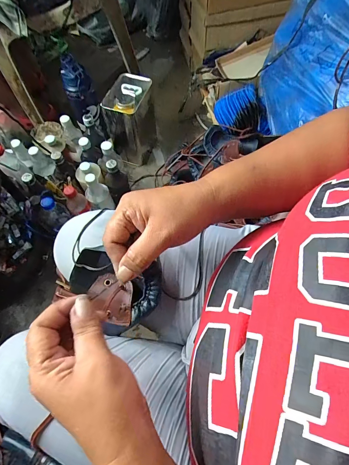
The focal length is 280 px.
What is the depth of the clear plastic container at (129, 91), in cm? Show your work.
Opposite edges: (137, 75), (115, 111)
Actual span ≈ 12.7 cm
Apparent span = √((137 − 115)² + (111 − 75)²) = 42 px
Depth = focal length × actual span / apparent span = 280 × 12.7 / 42 = 84.7 cm
